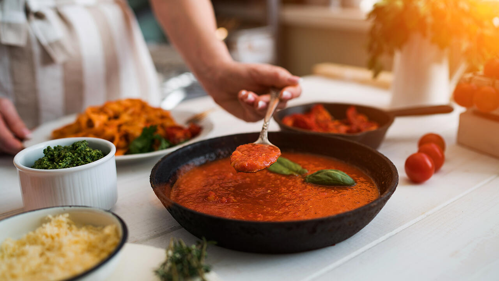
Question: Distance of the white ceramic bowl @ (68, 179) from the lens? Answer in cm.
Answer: 62.5 cm

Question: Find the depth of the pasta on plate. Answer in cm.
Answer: 85.0 cm

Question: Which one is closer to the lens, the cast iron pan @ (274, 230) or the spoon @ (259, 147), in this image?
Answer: the cast iron pan

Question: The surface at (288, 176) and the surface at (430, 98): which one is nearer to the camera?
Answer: the surface at (288, 176)

